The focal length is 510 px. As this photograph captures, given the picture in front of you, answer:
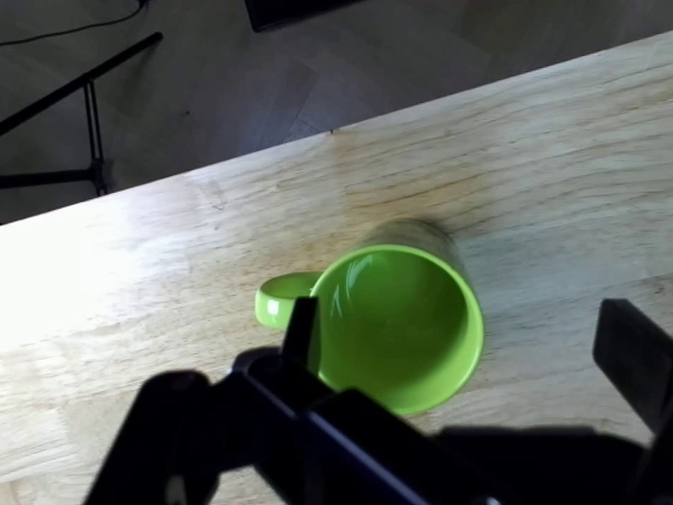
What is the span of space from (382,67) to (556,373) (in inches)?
30.35

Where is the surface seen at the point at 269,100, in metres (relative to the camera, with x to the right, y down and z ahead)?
(-0.130, -0.296, 1.014)

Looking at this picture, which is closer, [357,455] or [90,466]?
[357,455]

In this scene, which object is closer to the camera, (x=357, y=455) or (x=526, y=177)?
(x=357, y=455)

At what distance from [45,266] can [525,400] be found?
0.345 metres

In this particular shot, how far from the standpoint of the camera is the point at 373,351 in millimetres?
313

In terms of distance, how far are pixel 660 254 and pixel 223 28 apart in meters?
0.922

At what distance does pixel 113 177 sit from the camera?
1.101 m

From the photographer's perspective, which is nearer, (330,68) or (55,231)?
(55,231)

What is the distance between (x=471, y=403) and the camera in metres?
0.342

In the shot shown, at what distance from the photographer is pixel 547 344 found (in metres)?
0.325

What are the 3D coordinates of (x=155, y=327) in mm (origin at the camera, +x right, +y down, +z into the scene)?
(-127, 53, 370)

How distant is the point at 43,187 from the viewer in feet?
3.724

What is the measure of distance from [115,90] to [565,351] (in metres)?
1.028

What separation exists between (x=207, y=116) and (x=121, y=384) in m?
0.760

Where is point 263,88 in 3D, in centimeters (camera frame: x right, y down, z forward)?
(-14.0, -31.9, 101.2)

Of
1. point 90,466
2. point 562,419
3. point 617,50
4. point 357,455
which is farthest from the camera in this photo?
point 90,466

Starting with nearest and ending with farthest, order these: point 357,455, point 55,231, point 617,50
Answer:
point 357,455
point 617,50
point 55,231

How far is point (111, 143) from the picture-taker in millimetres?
1088

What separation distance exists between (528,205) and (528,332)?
8.2cm

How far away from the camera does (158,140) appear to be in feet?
3.508

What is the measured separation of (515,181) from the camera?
309 mm

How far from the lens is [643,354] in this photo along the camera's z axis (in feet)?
0.424
